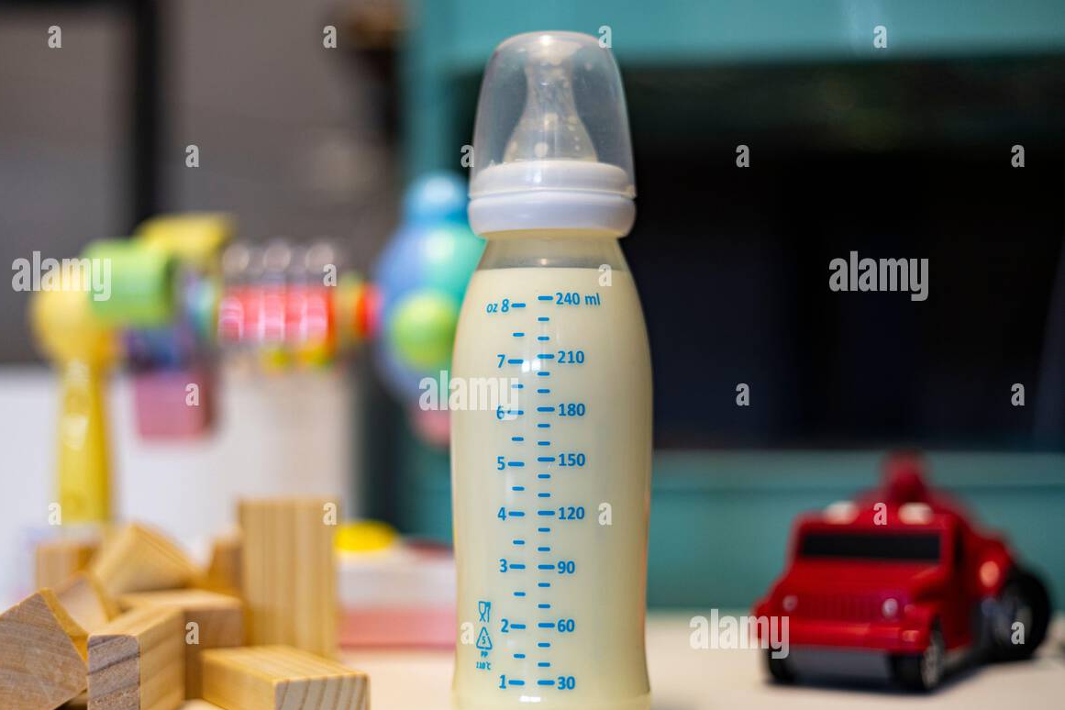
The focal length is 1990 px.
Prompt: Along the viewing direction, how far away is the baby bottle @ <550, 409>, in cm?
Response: The range from the camera to the baby bottle @ <550, 409> is 58.7 centimetres.

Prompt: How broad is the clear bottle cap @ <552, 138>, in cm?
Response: The real-world width of the clear bottle cap @ <552, 138> is close to 4.7 centimetres.

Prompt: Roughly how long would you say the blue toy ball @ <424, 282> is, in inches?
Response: From one end to the other, the blue toy ball @ <424, 282> is roughly 3.6 inches.

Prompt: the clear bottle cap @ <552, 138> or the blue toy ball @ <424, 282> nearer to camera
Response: Between the clear bottle cap @ <552, 138> and the blue toy ball @ <424, 282>, the one more in the foreground is the clear bottle cap.

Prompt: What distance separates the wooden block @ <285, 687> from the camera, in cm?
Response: The distance between the lens and the wooden block @ <285, 687> is 60.8 centimetres.

